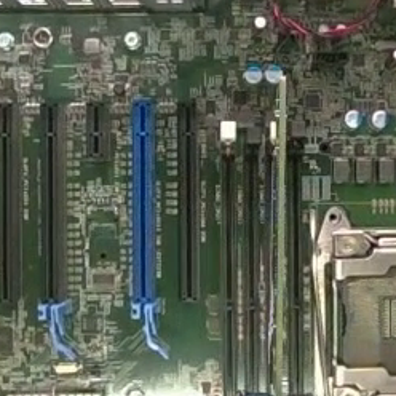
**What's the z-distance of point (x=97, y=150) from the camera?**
~28.9 cm

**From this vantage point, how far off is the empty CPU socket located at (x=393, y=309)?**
~28.5 cm

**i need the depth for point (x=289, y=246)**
~28.7 cm

